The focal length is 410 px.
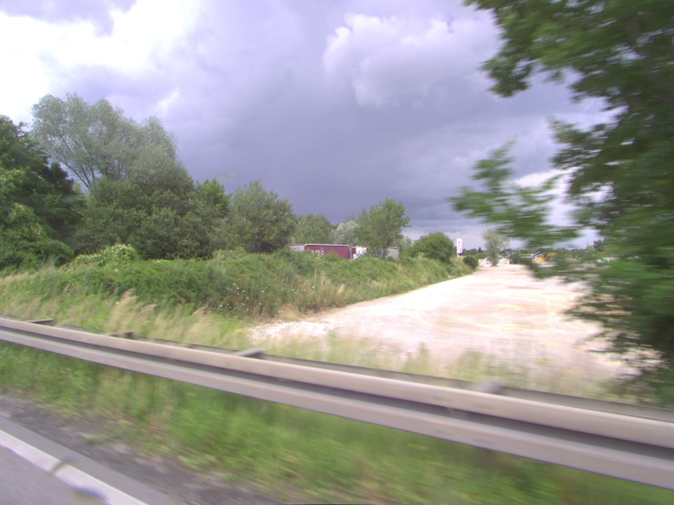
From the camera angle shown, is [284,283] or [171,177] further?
[171,177]

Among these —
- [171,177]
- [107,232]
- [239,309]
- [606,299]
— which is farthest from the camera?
[171,177]

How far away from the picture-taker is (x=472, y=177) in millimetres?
4358

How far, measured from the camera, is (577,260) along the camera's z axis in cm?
415

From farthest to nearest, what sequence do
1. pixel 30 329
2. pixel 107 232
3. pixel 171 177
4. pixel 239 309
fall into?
pixel 171 177 > pixel 107 232 > pixel 239 309 > pixel 30 329

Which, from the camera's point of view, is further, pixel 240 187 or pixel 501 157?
pixel 240 187

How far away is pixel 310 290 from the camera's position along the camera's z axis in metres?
26.2

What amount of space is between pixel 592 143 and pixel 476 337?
13.9 m

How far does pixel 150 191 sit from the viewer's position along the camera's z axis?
101 ft

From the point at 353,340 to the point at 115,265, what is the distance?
10664mm

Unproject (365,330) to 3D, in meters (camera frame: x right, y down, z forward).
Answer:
(1.38, 3.62, 20.02)

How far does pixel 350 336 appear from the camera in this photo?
18.0m

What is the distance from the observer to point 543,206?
4.28 m

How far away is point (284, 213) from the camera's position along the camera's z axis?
1609 inches

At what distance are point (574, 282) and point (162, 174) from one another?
31.0 m

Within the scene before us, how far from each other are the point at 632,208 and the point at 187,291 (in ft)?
54.2

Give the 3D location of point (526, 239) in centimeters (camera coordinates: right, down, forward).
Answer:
(178, -12, 395)

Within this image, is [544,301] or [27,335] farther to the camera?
[544,301]

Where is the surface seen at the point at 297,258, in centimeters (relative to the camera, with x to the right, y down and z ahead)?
(-296, 45, 3088)

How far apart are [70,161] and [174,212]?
796 cm

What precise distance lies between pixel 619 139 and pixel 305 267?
89.2ft

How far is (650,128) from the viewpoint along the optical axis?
14.1 feet

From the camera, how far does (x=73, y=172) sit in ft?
103
